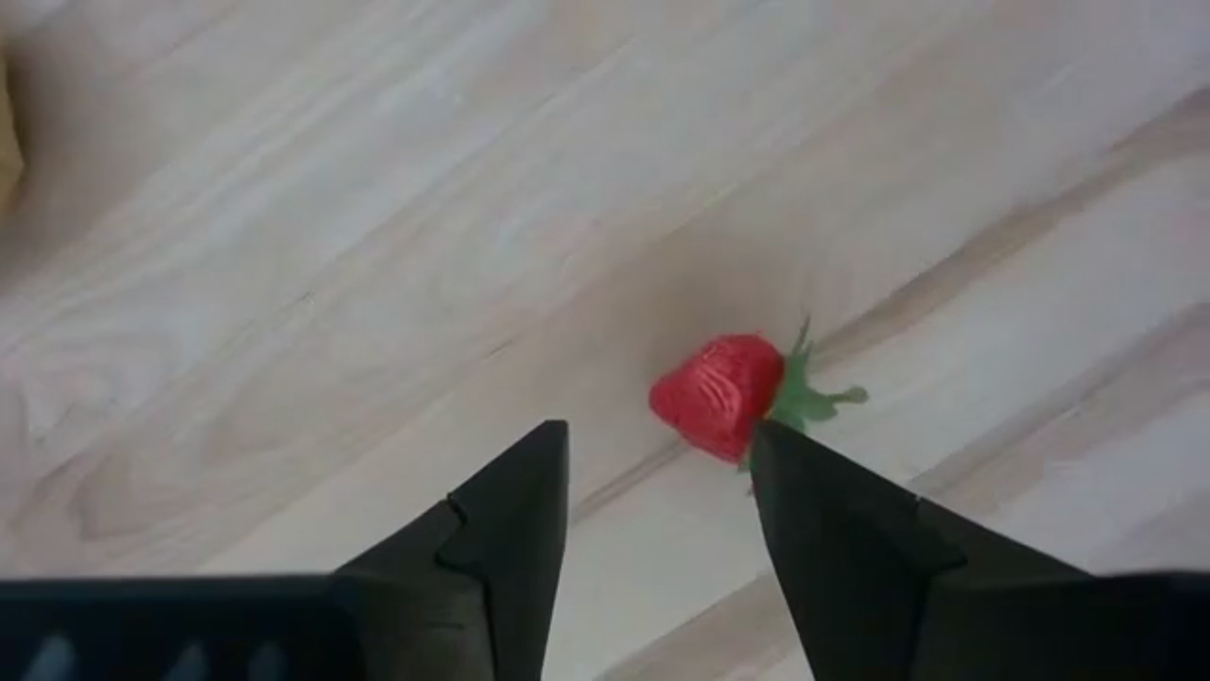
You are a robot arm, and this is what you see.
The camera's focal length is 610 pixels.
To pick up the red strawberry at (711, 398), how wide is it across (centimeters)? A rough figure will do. 2 centimeters
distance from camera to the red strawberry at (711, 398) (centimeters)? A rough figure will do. 15 centimeters
